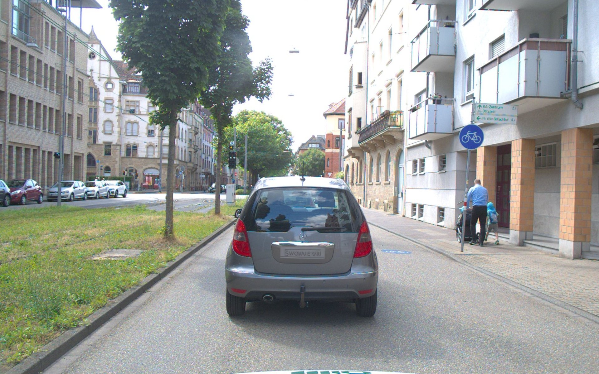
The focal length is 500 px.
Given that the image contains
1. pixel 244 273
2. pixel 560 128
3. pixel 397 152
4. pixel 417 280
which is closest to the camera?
pixel 244 273

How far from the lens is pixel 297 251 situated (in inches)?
215

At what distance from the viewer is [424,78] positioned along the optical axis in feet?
77.7

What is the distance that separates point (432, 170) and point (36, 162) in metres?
32.5

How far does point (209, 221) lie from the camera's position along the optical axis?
18.9 meters

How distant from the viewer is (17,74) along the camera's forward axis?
36.7m

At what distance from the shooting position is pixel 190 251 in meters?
10.8

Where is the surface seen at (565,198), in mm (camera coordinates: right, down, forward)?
(6055, 316, 11691)

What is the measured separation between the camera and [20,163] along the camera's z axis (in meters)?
37.8

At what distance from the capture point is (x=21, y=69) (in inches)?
1489

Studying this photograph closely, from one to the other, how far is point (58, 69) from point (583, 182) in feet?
142

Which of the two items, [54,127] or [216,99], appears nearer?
[216,99]

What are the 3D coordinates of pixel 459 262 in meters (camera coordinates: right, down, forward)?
(3.34, 1.62, 10.88)

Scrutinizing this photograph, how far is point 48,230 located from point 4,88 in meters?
26.0

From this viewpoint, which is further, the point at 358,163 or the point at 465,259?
the point at 358,163

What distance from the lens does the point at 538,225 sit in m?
15.5

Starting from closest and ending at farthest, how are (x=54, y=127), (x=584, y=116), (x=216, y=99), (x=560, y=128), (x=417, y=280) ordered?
(x=417, y=280), (x=584, y=116), (x=560, y=128), (x=216, y=99), (x=54, y=127)

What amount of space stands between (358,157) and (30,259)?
3597cm

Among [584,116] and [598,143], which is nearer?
[584,116]

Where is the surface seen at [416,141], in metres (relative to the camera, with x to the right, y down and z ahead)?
(5.53, -2.01, 24.79)

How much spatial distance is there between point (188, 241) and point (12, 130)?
30.6 m

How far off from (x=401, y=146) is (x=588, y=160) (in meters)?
15.0

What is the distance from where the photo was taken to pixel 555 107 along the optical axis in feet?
40.0
